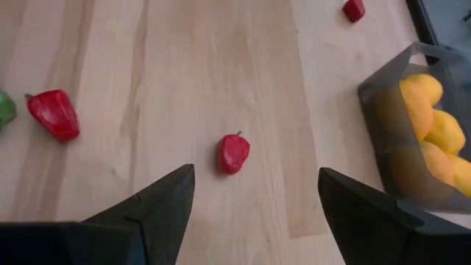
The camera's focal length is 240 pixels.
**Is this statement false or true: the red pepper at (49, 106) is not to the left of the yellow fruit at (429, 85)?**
false

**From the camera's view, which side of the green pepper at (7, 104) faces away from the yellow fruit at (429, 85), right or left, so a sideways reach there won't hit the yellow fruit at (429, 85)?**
left

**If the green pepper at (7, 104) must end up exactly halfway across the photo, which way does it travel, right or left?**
right

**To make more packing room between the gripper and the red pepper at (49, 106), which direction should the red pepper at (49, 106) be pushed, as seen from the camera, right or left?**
left

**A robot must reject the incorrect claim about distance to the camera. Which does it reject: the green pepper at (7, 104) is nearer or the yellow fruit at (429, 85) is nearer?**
the yellow fruit is nearer

